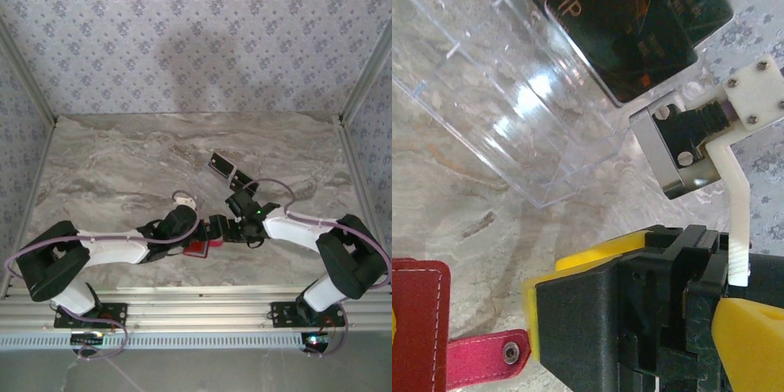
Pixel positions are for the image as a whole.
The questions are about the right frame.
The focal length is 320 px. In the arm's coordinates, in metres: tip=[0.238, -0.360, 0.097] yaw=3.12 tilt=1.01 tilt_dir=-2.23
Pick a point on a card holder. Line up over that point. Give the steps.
Card holder: pixel (418, 327)
Spot straight below the gripper: (432, 308)
Gap right in the picture ≈ -0.026 m
Gap up in the picture ≈ -0.004 m
Picture right, in the arm's axes = (cos(yaw), sin(yaw)) = (cos(3.12), sin(3.12)) = (-1.000, 0.022)
Picture up, in the arm's axes = (-sin(yaw), cos(yaw)) = (-0.022, -1.000)
Move = gap right * picture right + gap up * picture up = -0.026 * (-1.000, 0.022) + (-0.004) * (-0.022, -1.000) = (0.026, 0.003) m
New position = tip + move = (0.238, -0.360) + (0.026, 0.003) = (0.264, -0.357) m
Length of the move = sqrt(0.026^2 + 0.003^2) = 0.026 m
Lined up to begin with (within 0.02 m)? 0.026 >= 0.02, so no
